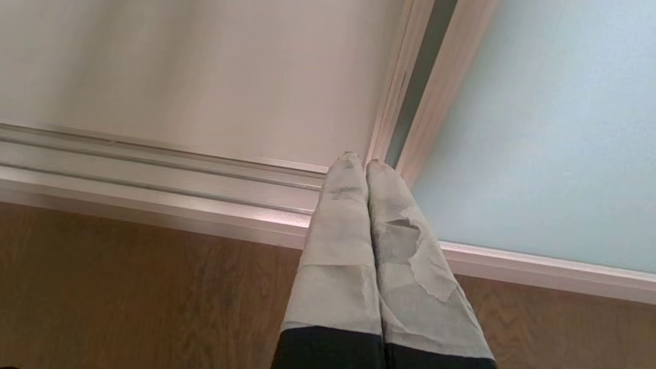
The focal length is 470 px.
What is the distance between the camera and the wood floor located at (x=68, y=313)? About 60.0 centimetres from the camera.
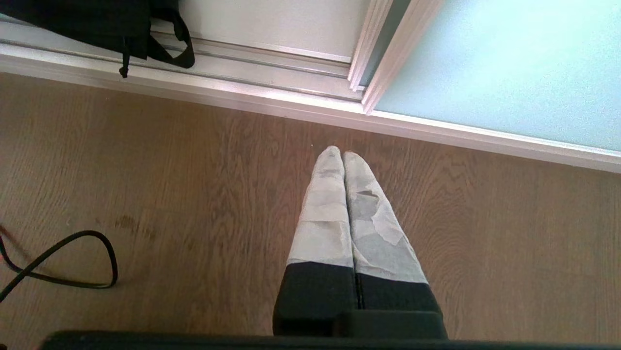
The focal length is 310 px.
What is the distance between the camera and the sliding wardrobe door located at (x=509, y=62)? About 33.4 centimetres from the camera.
